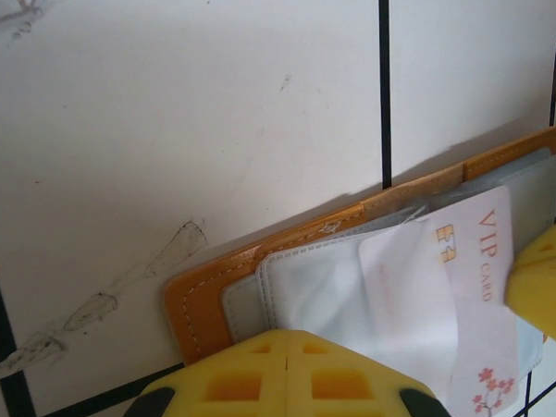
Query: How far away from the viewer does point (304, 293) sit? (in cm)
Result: roughly 9.1 centimetres
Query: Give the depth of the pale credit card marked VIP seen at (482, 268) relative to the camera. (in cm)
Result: roughly 11.6 centimetres
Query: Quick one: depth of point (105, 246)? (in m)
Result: roughly 0.073 metres
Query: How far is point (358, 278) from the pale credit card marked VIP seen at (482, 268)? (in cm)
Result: roughly 4.8 centimetres
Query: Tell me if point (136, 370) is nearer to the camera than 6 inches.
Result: yes
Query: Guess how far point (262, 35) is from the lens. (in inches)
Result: roughly 3.3 inches
